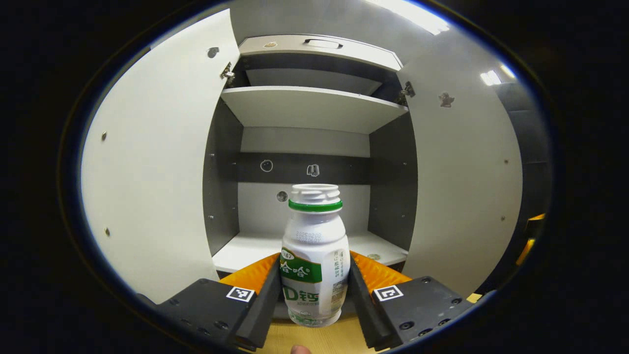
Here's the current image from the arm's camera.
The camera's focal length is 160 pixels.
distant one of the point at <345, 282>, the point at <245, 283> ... point at <345, 282>
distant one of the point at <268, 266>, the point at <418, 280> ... point at <268, 266>
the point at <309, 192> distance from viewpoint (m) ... 0.101
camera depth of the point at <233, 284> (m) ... 0.076
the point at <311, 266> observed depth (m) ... 0.094
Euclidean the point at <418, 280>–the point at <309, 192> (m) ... 0.101
